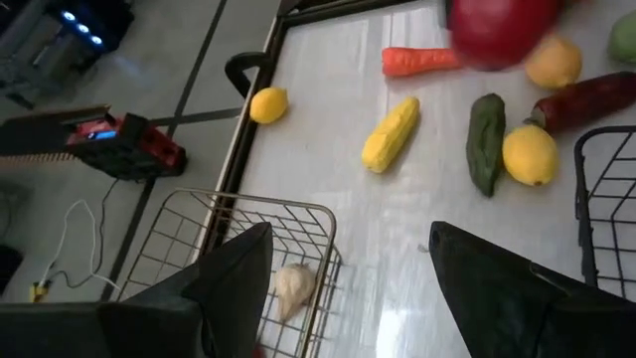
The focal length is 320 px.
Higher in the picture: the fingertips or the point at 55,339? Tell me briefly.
The fingertips are higher in the picture.

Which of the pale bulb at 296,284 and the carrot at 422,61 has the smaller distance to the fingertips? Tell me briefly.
It's the pale bulb.

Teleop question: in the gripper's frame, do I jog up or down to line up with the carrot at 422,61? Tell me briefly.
The gripper should go up.

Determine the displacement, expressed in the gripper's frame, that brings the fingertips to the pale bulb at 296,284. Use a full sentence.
It's 40 mm to the left, 184 mm down and 213 mm forward.

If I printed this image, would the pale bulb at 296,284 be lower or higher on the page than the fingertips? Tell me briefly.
In the image, the pale bulb at 296,284 appears lower than the fingertips.

